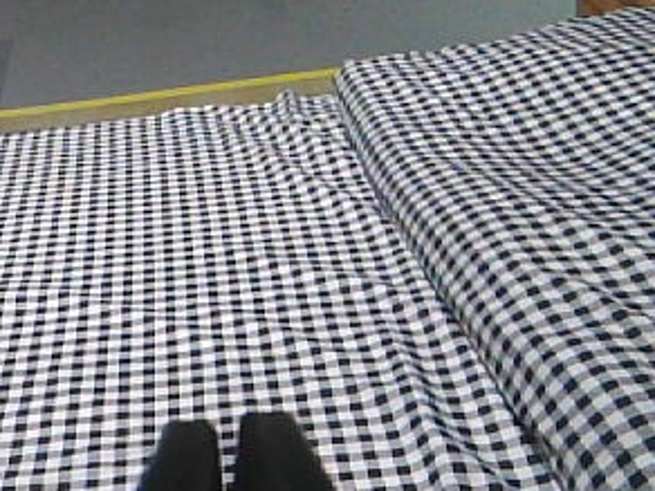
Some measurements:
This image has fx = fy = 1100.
Tell me the distance between the camera and the spot at pixel (395, 350). I need it in m. Answer in a sentence. The depth of the spot at pixel (395, 350) is 0.949 m.
the depth at the spot at pixel (93, 43)? I need it in m. Answer in a sentence. The distance between the lens and the spot at pixel (93, 43) is 3.540 m.
Depth to the spot at pixel (1, 232), please. I need it in m. Answer in a sentence. From the viewpoint of this photo, the spot at pixel (1, 232) is 1.207 m away.
How far do you reckon the spot at pixel (395, 350) is from the spot at pixel (117, 225)? I need it in m. Answer in a sentence. The direct distance between the spot at pixel (395, 350) and the spot at pixel (117, 225) works out to 0.398 m.
What distance is the spot at pixel (117, 225) from the camera at? I need it in m. Answer in a sentence. The spot at pixel (117, 225) has a depth from the camera of 1.202 m.
